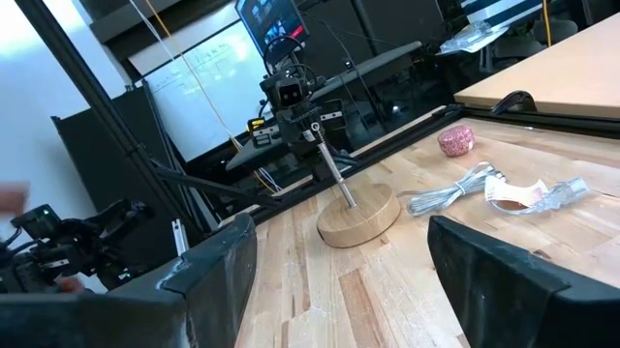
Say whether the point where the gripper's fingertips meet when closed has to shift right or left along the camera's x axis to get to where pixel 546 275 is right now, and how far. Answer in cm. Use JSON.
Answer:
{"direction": "right", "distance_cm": 3.7}

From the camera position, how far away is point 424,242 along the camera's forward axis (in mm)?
407

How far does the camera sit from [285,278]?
0.490 m

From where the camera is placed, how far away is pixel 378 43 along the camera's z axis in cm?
303.0

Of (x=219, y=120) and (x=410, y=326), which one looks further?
(x=219, y=120)

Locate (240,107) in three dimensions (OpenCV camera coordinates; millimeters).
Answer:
(-708, -645, 2961)

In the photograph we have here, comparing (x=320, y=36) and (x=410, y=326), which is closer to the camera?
(x=410, y=326)

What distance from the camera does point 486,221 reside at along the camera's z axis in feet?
1.263

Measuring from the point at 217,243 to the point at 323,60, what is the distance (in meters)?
3.121

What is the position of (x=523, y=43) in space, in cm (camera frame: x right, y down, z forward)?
(168.8, -108.7, 254.2)

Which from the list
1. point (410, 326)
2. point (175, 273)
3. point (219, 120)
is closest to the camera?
point (175, 273)

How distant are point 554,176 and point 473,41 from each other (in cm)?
207.4

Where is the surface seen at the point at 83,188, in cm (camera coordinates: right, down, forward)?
(-193.3, 9.8, 259.7)

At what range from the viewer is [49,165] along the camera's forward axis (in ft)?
7.759

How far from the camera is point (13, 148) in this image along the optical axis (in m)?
2.119

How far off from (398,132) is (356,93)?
28.2cm

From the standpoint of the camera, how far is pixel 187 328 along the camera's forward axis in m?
0.061

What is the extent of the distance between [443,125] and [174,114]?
2741 mm

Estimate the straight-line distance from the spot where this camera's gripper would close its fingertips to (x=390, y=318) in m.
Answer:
0.256

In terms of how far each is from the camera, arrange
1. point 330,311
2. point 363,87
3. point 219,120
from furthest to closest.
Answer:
point 219,120
point 363,87
point 330,311

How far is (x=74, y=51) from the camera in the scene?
646mm

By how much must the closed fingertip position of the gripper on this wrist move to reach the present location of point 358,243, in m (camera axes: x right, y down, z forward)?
(0.053, 0.081, 0.362)

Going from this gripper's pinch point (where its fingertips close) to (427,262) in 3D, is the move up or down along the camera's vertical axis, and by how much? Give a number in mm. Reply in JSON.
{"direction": "down", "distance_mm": 83}

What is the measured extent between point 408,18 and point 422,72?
0.550 m

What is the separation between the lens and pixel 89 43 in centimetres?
277.5

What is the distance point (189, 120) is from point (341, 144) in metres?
2.268

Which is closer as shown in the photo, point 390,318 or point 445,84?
point 390,318
